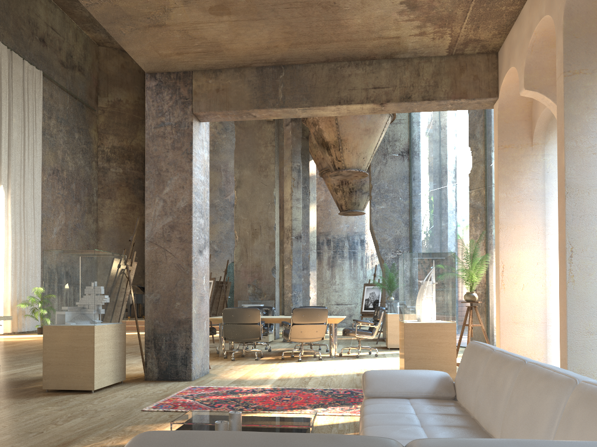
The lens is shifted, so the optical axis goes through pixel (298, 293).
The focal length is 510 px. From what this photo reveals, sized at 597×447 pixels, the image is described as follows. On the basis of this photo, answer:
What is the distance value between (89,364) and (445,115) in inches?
1031

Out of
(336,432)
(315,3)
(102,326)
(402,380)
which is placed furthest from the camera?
(102,326)

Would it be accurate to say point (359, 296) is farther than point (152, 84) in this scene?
Yes

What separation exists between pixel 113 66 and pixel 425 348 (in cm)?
2054

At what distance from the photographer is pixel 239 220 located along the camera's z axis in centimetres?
1338

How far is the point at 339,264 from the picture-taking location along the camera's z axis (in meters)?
19.5

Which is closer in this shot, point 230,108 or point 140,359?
point 230,108

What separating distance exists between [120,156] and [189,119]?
16626 millimetres

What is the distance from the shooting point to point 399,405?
293 centimetres

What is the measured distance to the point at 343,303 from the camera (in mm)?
19498

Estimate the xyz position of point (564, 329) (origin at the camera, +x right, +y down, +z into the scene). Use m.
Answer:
(2.10, 0.29, 4.04)

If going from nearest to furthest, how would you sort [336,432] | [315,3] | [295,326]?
1. [336,432]
2. [315,3]
3. [295,326]

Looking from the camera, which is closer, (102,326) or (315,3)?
(315,3)

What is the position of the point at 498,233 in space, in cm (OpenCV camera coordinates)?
(232, -68, 594)

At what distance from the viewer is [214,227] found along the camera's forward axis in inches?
800

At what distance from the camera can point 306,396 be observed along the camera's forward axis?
5226 millimetres

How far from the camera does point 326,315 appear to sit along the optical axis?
27.6ft

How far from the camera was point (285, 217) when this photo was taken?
12.5 meters

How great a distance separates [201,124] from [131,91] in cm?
1739

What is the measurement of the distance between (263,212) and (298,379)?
7.62 m

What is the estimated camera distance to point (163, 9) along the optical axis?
5032 millimetres

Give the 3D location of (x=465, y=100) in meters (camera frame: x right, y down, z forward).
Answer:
(1.95, -2.24, 5.99)

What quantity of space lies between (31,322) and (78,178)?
20.2 ft
